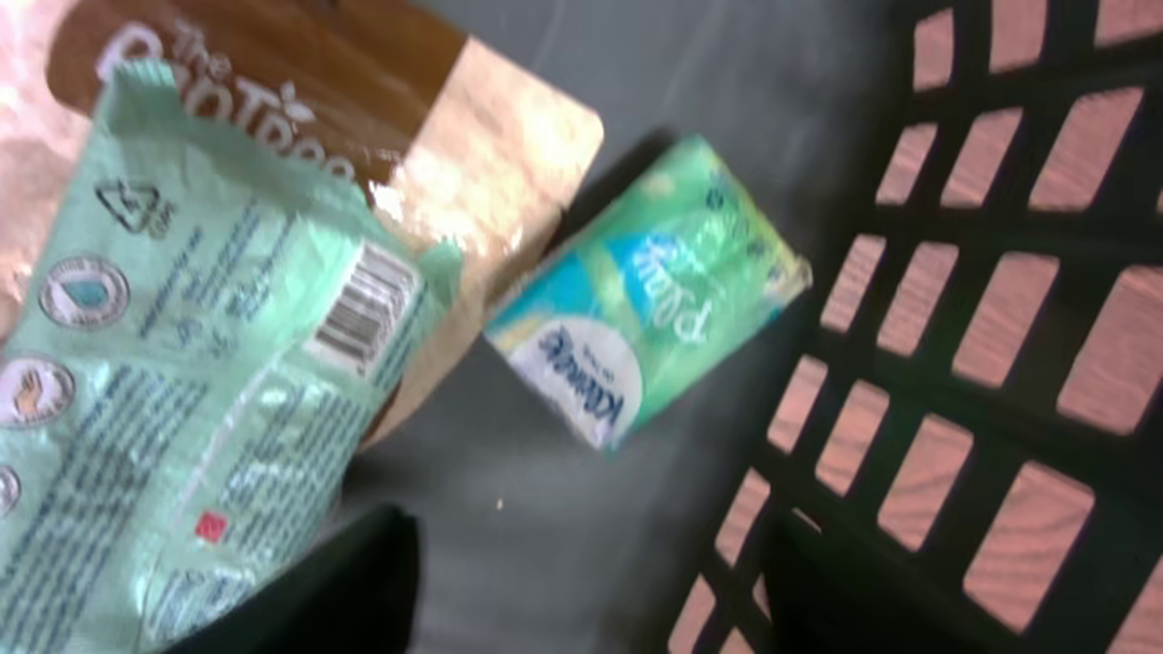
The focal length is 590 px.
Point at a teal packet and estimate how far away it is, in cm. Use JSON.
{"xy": [676, 275], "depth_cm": 13.9}
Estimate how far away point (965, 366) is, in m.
0.12
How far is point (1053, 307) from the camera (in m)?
0.11
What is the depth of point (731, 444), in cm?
18.3
